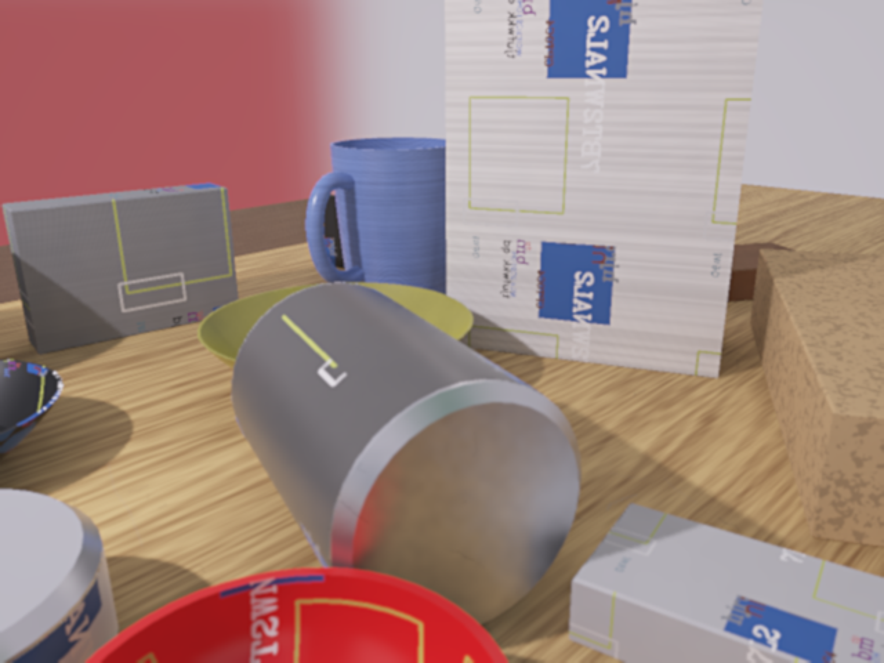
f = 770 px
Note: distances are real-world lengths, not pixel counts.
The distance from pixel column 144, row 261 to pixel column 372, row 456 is 306 millimetres.
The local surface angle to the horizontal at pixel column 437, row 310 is 48 degrees.
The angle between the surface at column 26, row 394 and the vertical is 45 degrees.
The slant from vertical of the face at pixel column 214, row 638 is 18 degrees.
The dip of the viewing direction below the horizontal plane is 19 degrees.
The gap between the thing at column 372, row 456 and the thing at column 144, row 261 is 196 millimetres.
